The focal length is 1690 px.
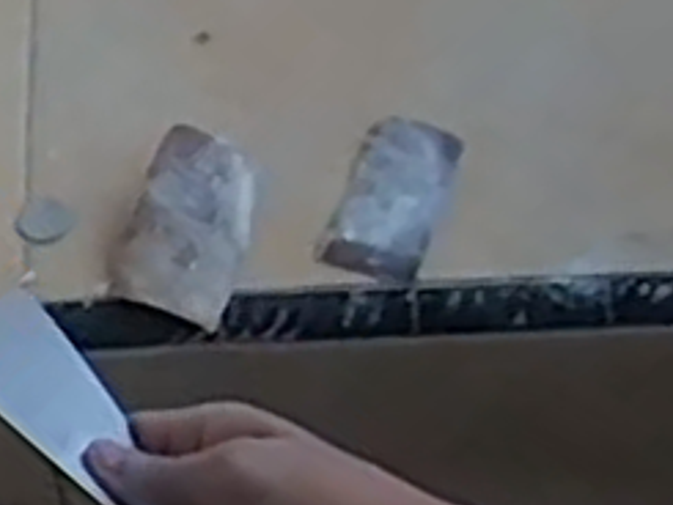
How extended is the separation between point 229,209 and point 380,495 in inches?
13.40

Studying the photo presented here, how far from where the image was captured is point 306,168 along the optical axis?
2.913 feet

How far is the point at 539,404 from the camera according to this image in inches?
37.82

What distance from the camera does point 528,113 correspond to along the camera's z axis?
2.994 feet

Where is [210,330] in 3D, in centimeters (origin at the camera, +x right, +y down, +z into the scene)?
(-6.3, 3.9, 84.7)

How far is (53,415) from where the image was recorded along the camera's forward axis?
1.837 feet

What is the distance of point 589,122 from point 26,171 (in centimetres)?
30.1

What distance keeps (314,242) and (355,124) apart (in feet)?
0.25

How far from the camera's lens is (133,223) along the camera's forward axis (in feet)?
2.84

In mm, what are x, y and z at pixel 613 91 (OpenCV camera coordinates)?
(149, -87, 927)

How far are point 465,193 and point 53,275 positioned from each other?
0.717 feet

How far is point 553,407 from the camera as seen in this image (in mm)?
964

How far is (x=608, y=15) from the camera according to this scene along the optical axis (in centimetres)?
94.7

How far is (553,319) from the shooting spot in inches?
34.18

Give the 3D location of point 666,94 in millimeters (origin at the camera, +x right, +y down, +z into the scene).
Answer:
(176, -85, 925)

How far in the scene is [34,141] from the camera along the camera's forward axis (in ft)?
2.96

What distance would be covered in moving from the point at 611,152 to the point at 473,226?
0.291 feet

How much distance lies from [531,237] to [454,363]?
78 millimetres
